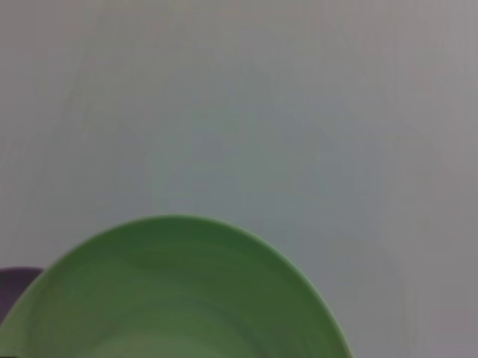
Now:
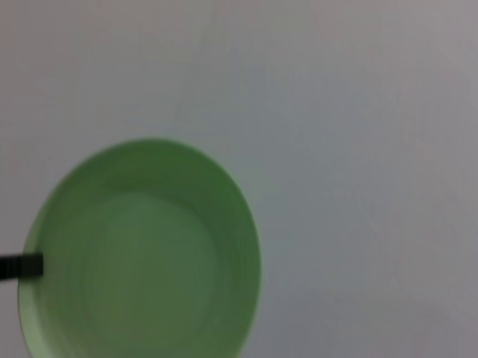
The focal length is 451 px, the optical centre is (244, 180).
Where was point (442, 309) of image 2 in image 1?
[365, 239]
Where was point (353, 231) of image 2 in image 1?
[286, 162]
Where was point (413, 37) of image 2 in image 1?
out of view
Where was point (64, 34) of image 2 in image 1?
out of view
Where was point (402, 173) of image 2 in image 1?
[339, 105]
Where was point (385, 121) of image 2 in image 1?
[326, 50]
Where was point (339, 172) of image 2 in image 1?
[276, 101]
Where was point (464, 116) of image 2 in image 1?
[404, 50]
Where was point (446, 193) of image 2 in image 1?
[379, 127]
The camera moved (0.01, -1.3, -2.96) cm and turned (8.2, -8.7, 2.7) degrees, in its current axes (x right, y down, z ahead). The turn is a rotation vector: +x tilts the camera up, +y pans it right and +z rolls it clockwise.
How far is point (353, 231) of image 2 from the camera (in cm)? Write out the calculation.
Same point in image 1: (286, 162)
Lens distortion: small
Without the rotation = (286, 162) rotated by (-8.2, 8.7, -2.7) degrees = (358, 224)
Disparity in y = 224 - 231 = -7 px, too small to triangulate
Depth by eye ≈ 61.5 cm
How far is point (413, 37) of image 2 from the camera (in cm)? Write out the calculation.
Same point in image 1: out of view, so can't triangulate
Depth by eye ≈ 70.7 cm
